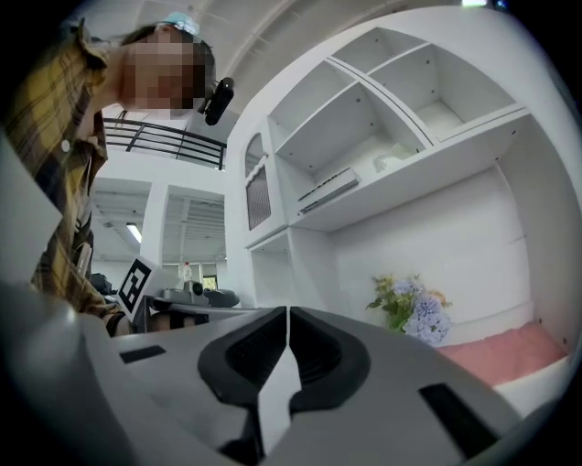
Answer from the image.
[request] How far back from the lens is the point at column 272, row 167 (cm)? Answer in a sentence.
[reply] The point at column 272, row 167 is at a depth of 48.4 centimeters.
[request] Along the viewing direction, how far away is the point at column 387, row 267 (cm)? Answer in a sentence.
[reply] The range from the camera to the point at column 387, row 267 is 40.7 centimeters.
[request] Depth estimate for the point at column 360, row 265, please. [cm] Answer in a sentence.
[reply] In this image, the depth of the point at column 360, row 265 is roughly 47.9 centimeters.
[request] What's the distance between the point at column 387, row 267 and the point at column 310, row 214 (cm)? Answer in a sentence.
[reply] The distance of the point at column 387, row 267 from the point at column 310, row 214 is about 32.4 centimeters.
